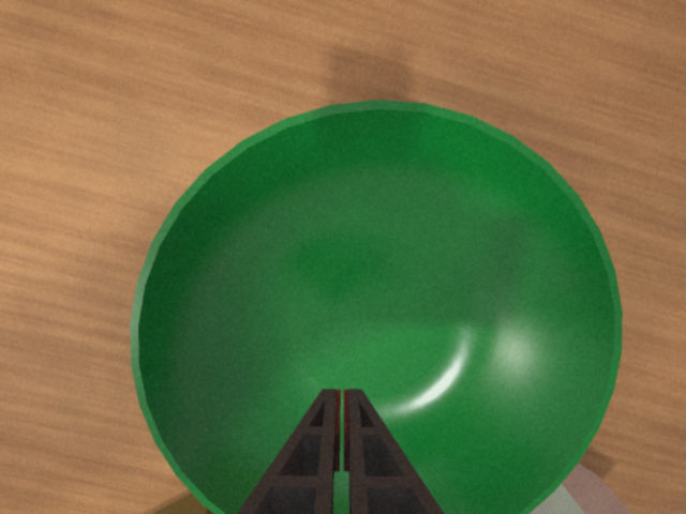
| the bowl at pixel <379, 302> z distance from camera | 178 mm |
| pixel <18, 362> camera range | 183 mm |
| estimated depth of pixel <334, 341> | 181 mm |
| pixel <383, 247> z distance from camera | 174 mm |
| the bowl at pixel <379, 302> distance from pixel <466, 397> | 62 mm |
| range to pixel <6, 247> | 174 mm |
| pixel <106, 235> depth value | 174 mm |
